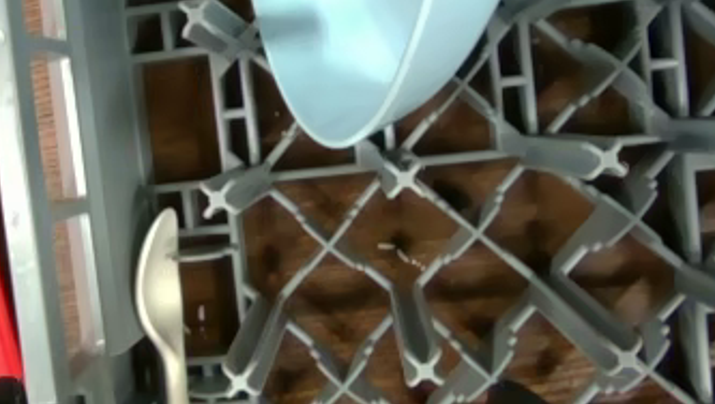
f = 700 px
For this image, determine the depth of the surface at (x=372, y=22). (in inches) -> Maybe 7.6 inches.
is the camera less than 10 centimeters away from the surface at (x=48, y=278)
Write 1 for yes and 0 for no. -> 0
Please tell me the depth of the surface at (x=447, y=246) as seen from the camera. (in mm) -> 271 millimeters or so.
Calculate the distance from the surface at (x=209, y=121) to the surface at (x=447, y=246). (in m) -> Just about 0.107 meters.
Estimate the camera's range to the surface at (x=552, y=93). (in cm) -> 27.3 centimeters from the camera.
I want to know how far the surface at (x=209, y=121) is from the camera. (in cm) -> 28.1 centimeters, roughly.
